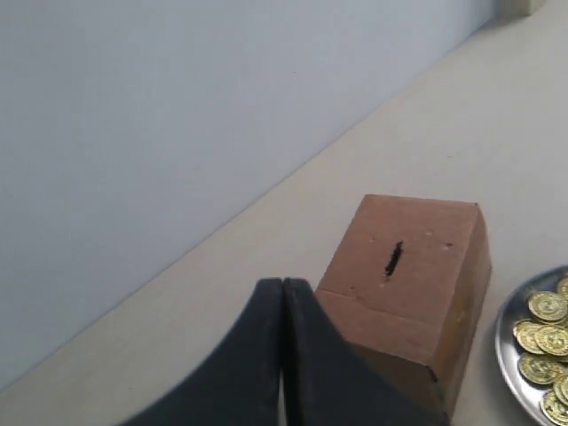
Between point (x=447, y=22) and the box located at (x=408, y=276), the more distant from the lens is point (x=447, y=22).
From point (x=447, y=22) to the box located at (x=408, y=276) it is 26.1 inches.
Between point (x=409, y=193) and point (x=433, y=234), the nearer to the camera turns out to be point (x=433, y=234).
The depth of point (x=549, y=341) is 16.9 inches.
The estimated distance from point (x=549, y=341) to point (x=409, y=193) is 11.2 inches.
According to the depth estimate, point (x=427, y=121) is 30.9 inches from the camera.
